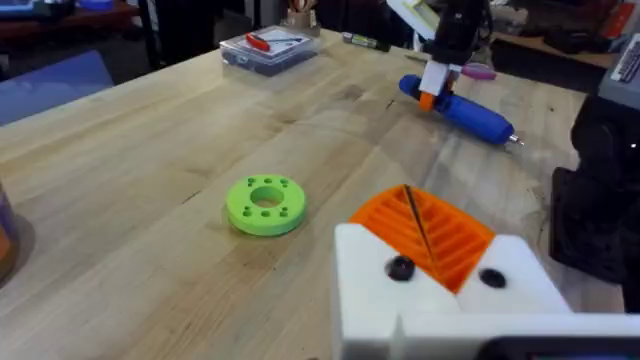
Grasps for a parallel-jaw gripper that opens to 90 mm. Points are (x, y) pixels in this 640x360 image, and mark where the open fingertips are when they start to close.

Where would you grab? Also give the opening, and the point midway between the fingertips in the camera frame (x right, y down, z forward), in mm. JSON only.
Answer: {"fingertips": [[260, 203], [274, 248]], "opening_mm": 70, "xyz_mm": [-54, 45, 395]}

